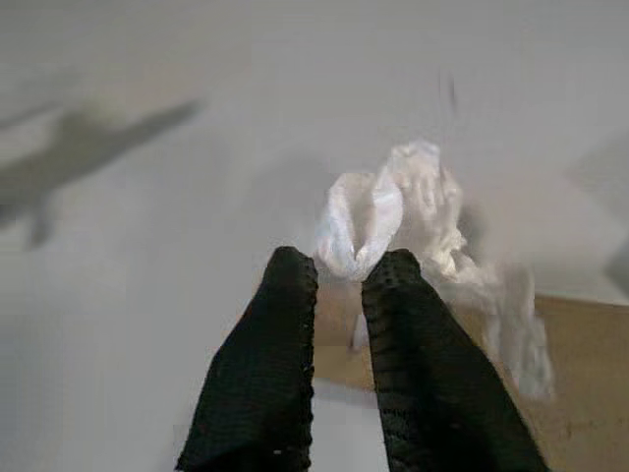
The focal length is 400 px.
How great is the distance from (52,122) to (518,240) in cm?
34.1

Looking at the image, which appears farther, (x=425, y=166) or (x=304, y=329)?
(x=425, y=166)

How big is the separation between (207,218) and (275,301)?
165 millimetres

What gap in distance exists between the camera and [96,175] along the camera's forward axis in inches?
10.63

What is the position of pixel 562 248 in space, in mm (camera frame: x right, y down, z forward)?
(108, 7, 172)

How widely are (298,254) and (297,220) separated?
125 millimetres

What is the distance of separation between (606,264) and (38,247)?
300 mm

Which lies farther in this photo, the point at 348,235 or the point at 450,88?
the point at 450,88

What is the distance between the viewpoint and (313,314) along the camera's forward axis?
0.076 m

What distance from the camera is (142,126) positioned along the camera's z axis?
291mm

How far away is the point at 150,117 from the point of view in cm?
29.5

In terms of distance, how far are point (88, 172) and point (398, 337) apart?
272 mm

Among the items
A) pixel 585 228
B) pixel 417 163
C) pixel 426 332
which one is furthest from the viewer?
pixel 585 228

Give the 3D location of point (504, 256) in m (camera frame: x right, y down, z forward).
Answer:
(0.082, 0.011, 0.170)

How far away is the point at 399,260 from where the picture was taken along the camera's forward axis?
0.289 feet

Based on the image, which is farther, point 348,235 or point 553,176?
point 553,176

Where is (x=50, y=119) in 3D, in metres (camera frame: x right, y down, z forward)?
(-0.211, -0.090, 0.318)

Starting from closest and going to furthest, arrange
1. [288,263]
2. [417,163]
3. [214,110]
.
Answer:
[288,263], [417,163], [214,110]

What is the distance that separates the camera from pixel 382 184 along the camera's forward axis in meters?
0.105

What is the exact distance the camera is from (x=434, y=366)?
6.2cm

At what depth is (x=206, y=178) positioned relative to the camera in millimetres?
247

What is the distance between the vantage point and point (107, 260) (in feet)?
0.738

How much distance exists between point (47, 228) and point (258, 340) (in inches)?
9.63
